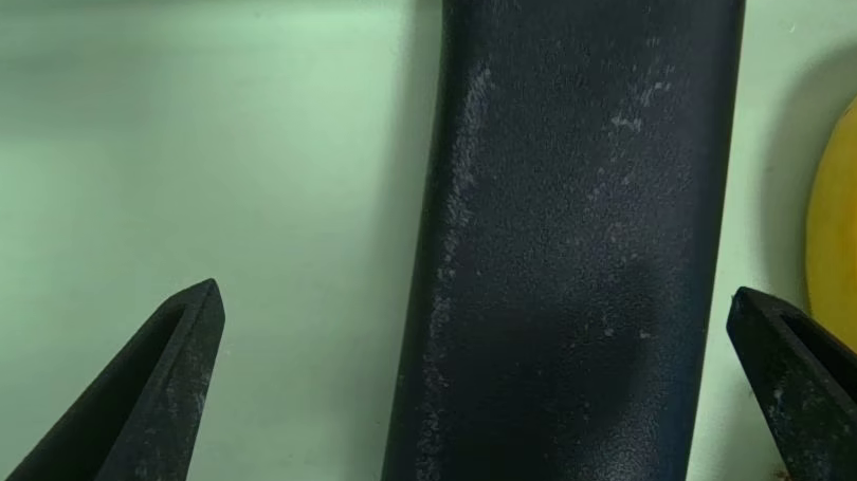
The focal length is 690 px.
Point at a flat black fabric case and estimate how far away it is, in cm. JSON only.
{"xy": [559, 309], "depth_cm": 15.0}
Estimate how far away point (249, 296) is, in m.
0.185
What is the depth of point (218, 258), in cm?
18.6
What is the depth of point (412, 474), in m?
0.151
